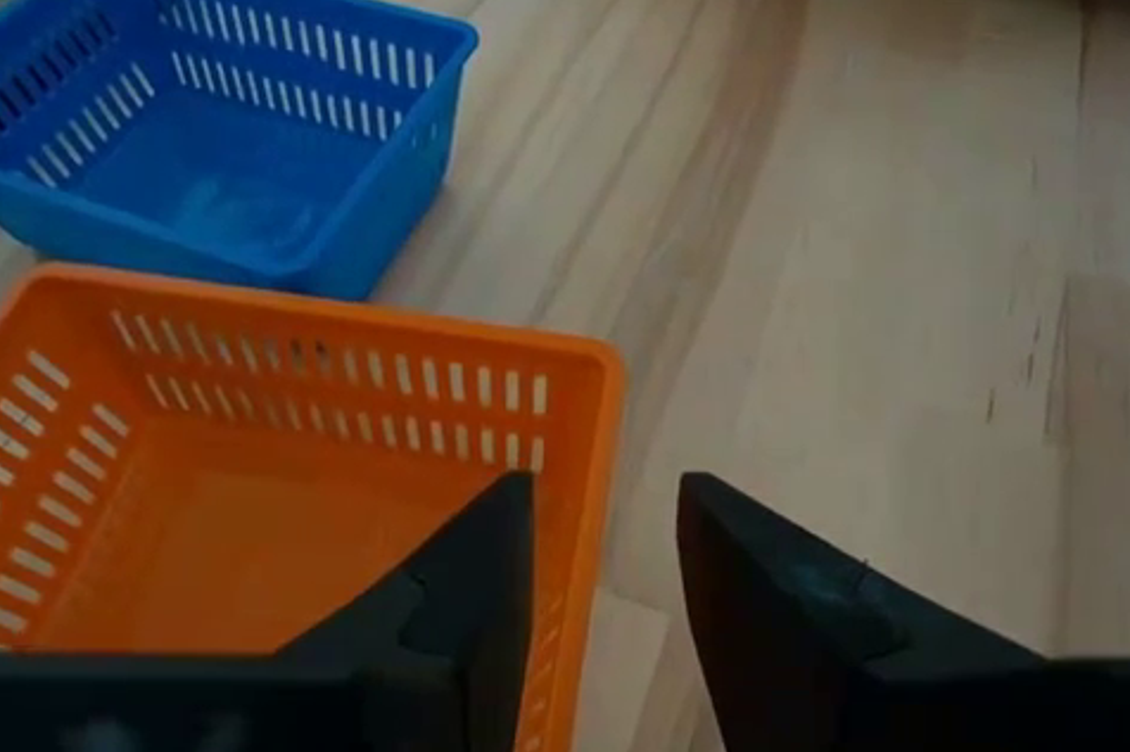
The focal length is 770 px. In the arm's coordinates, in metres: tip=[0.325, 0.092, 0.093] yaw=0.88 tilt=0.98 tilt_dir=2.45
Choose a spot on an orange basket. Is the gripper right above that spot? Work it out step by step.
Orange basket: at (193, 451)
Spot straight below the gripper: (594, 696)
Offset right in the picture: about -0.116 m
Offset up in the picture: about 0.066 m
Picture right, in the arm's axes = (cos(yaw), sin(yaw)) = (cos(0.88), sin(0.88)) = (0.637, 0.771)
Picture up, in the arm's axes = (-sin(yaw), cos(yaw)) = (-0.771, 0.637)
Move = offset right * picture right + offset up * picture up = -0.116 * (0.637, 0.771) + 0.066 * (-0.771, 0.637) = (-0.125, -0.047) m
Target = tip + move = (0.325, 0.092) + (-0.125, -0.047) = (0.200, 0.045) m
Distance to move = sqrt((-0.125)^2 + (-0.047)^2) = 0.134 m
Lined up (within 0.02 m)? 0.134 >= 0.02, so no
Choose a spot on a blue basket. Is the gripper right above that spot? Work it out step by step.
Blue basket: at (188, 115)
Spot straight below the gripper: (594, 696)
Offset right in the picture: about -0.154 m
Offset up in the picture: about 0.214 m
Picture right, in the arm's axes = (cos(yaw), sin(yaw)) = (cos(0.88), sin(0.88)) = (0.637, 0.771)
Picture up, in the arm's axes = (-sin(yaw), cos(yaw)) = (-0.771, 0.637)
Move = offset right * picture right + offset up * picture up = -0.154 * (0.637, 0.771) + 0.214 * (-0.771, 0.637) = (-0.263, 0.018) m
Target = tip + move = (0.325, 0.092) + (-0.263, 0.018) = (0.062, 0.110) m
Distance to move = sqrt((-0.263)^2 + 0.018^2) = 0.264 m
Lined up (within 0.02 m)? 0.264 >= 0.02, so no
